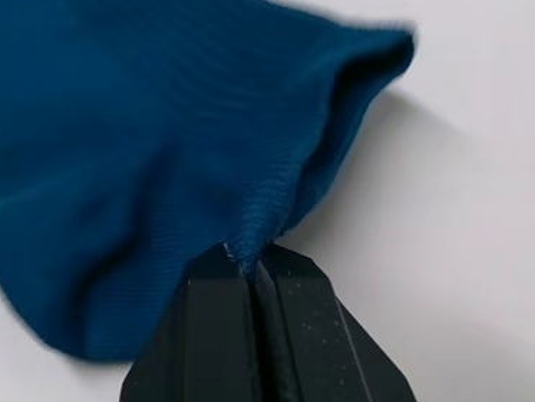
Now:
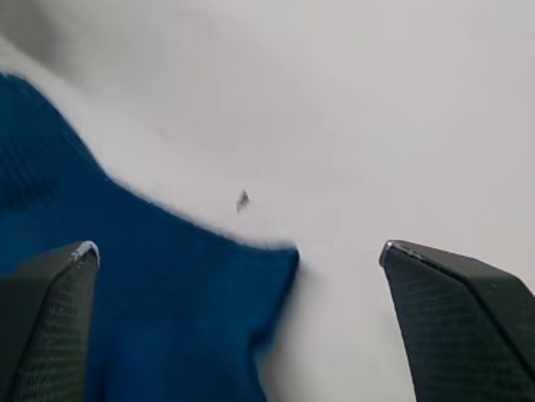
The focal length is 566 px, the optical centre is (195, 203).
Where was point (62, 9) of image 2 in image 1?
out of view
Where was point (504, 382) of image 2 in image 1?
on the gripper
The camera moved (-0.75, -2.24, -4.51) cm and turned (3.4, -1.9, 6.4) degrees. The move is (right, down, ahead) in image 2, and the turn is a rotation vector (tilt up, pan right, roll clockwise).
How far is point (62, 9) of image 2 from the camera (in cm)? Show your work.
Same point in image 1: out of view, so can't triangulate
Estimated depth ~ 25.7 cm
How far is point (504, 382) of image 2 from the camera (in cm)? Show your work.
Same point in image 1: it moves with the camera, so can't triangulate
Estimated depth ~ 6.6 cm
